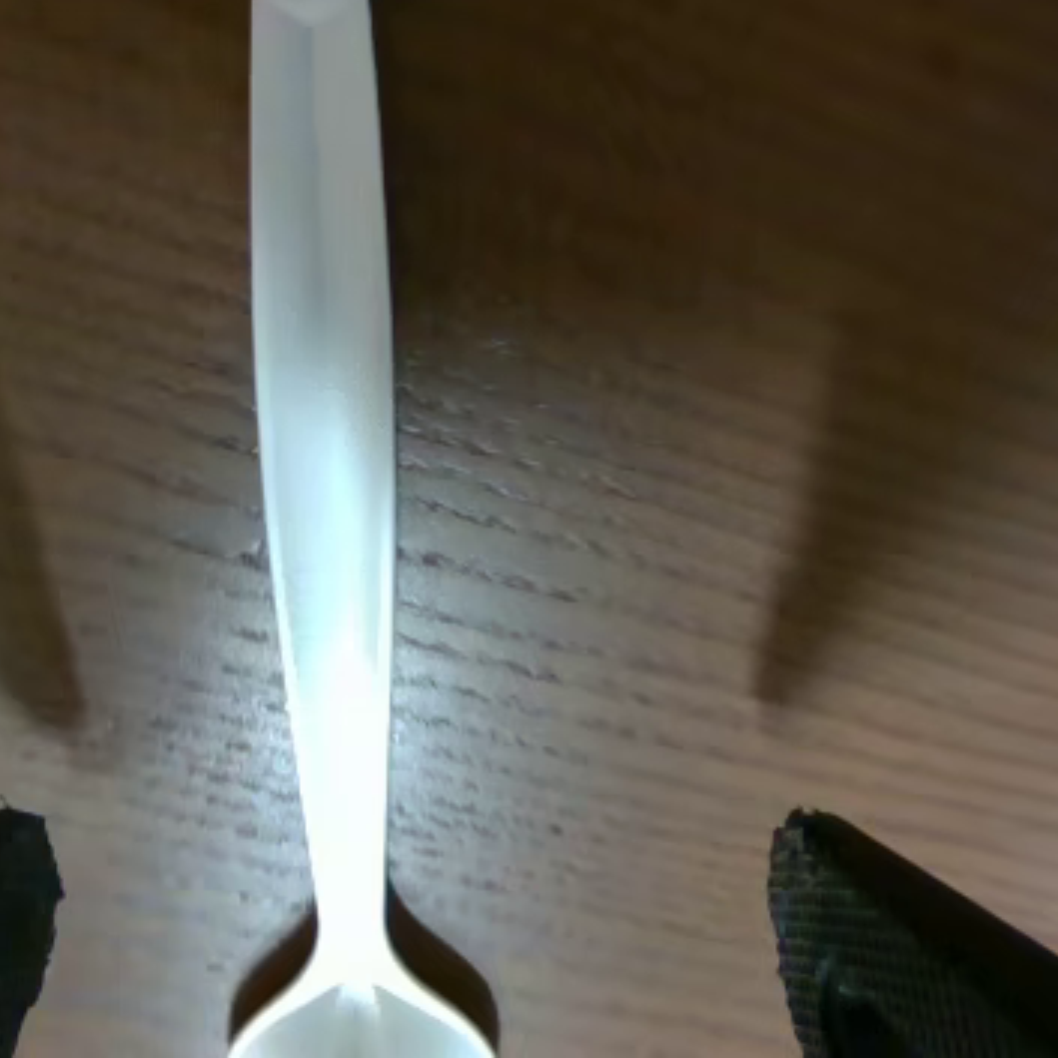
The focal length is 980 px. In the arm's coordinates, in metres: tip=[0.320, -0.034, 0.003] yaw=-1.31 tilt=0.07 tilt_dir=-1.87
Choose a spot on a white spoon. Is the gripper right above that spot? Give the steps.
White spoon: pixel (352, 1011)
Going straight down, the gripper lands at: (387, 771)
Error right in the image ≈ -0.004 m
Error up in the image ≈ -0.042 m
Image right, in the arm's axes = (cos(yaw), sin(yaw)) = (cos(-1.31), sin(-1.31)) = (0.258, -0.966)
Image up, in the arm's axes = (-sin(yaw), cos(yaw)) = (0.966, 0.258)
Move = error right · image right + error up · image up = -0.004 · (0.258, -0.966) + (-0.042) · (0.966, 0.258) = (-0.042, -0.007) m
Goal = tip + move = (0.320, -0.034) + (-0.042, -0.007) = (0.278, -0.041) m
Length of the move = √((-0.042)² + (-0.007)²) = 0.043 m
Lined up (within 0.02 m)? 0.043 ≥ 0.02, so no
